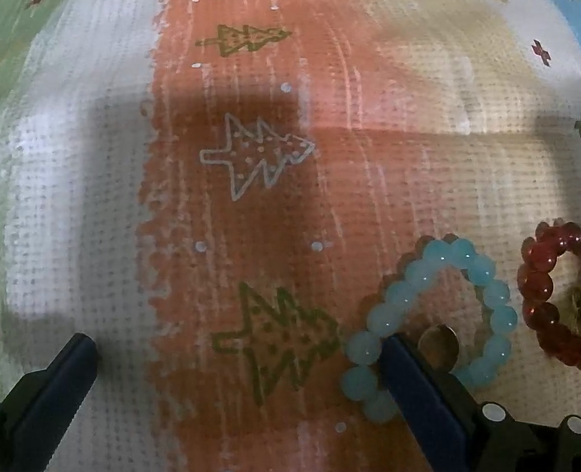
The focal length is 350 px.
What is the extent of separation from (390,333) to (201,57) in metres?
0.135

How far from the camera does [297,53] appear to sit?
0.466ft

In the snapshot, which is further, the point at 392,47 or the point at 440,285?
the point at 392,47

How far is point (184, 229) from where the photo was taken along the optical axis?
0.114 meters

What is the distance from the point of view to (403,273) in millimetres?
119

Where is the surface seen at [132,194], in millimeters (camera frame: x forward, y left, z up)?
(116, 56, 15)

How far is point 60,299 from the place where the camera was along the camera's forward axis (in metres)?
0.103

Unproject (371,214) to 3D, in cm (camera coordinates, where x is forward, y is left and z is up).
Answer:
(12.4, -2.9, 0.8)

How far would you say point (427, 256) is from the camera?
0.398 ft

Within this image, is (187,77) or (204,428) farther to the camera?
(187,77)

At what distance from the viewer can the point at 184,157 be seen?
0.123m

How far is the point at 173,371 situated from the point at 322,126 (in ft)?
0.339

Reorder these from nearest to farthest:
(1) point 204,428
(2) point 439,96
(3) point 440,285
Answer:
(1) point 204,428
(3) point 440,285
(2) point 439,96

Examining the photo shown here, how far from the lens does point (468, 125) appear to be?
0.140 metres

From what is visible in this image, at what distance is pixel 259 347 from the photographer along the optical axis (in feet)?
0.343

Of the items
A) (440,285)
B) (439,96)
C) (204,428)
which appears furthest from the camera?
(439,96)

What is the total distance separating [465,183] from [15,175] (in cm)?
18.9

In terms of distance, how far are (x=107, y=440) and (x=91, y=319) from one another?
0.139 ft

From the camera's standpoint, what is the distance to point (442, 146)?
0.445ft

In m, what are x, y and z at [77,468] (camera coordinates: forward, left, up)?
(0.085, 0.070, -0.082)

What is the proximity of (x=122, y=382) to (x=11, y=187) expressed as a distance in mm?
95

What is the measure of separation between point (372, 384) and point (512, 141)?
0.128m

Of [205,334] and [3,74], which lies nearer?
[205,334]
